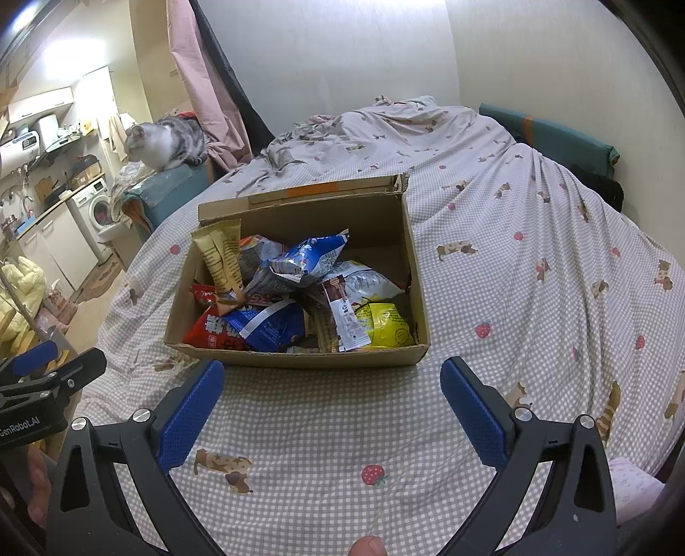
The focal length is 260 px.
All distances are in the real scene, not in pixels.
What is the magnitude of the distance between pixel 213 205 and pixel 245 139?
902 millimetres

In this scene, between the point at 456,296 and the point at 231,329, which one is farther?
the point at 456,296

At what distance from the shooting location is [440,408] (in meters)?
0.228

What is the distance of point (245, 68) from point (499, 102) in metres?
1.478

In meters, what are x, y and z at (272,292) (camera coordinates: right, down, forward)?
(-0.070, 0.009, 0.305)

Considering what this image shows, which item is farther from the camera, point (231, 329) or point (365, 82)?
point (365, 82)

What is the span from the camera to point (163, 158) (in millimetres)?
549

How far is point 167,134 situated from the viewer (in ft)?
1.718

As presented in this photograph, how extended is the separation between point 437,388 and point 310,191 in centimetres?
39.3

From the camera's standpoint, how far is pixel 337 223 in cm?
33.7

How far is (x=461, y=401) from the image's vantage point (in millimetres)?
85

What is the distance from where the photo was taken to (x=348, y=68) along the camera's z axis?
1199 millimetres

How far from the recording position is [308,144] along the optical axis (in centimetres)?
103.0

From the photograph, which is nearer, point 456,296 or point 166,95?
point 456,296

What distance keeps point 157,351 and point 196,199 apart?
0.451 m

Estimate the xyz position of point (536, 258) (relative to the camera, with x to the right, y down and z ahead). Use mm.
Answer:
(321, -41, 321)

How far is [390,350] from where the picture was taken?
20.9 centimetres
